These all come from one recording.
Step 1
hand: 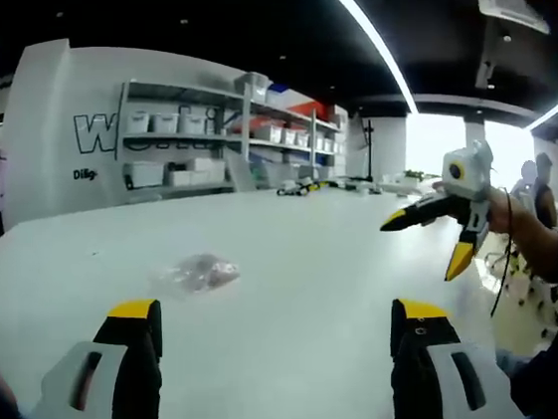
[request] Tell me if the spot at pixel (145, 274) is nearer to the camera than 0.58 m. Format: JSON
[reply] {"answer": true}
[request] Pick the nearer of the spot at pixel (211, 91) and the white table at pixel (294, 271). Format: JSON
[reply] {"answer": "white table at pixel (294, 271)"}
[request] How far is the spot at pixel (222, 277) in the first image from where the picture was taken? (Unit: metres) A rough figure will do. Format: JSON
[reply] {"answer_m": 0.29}
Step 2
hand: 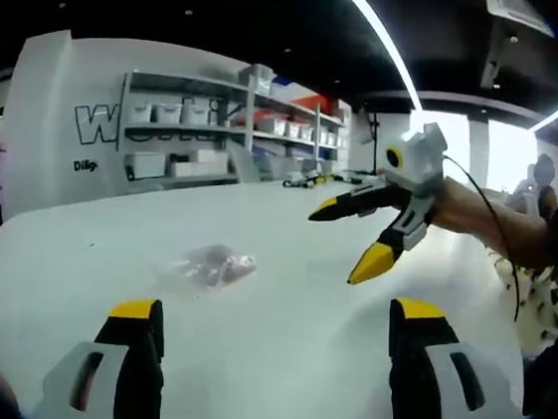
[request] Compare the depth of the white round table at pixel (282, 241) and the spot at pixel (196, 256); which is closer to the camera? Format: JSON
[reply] {"answer": "spot at pixel (196, 256)"}
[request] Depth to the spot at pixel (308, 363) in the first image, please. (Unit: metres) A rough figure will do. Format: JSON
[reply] {"answer_m": 0.16}
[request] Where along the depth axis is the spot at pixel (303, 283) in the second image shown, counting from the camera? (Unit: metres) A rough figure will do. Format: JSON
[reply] {"answer_m": 0.26}
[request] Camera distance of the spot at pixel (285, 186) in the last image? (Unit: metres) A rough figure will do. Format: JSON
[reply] {"answer_m": 1.21}
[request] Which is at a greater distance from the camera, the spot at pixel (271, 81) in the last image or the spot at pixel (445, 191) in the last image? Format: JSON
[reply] {"answer": "spot at pixel (271, 81) in the last image"}
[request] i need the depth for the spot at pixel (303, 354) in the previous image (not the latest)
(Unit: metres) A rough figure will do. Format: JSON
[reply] {"answer_m": 0.17}
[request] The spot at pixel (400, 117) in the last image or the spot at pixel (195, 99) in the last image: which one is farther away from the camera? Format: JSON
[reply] {"answer": "spot at pixel (400, 117) in the last image"}
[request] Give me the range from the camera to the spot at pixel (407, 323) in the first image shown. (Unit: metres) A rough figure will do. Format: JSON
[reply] {"answer_m": 0.08}
